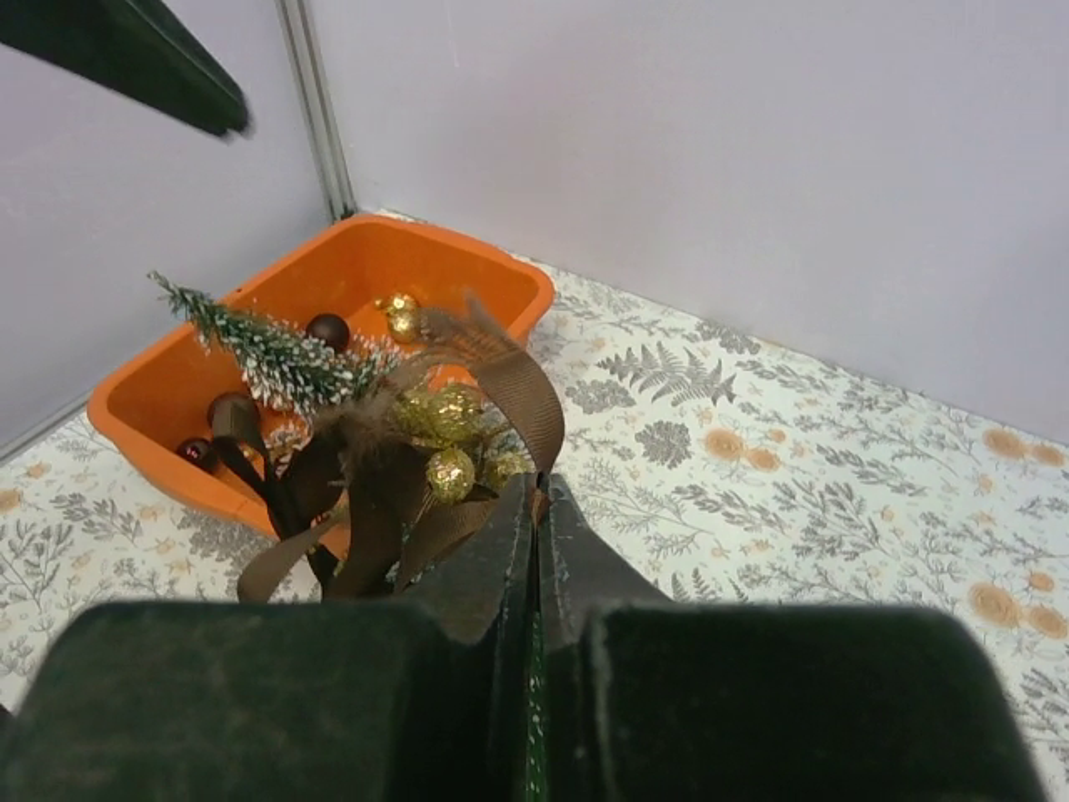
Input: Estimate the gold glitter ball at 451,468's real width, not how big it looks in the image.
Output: About 0.5 in.
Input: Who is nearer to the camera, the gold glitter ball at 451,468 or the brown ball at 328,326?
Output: The gold glitter ball.
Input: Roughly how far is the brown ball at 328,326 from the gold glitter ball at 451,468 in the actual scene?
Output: About 23.4 in.
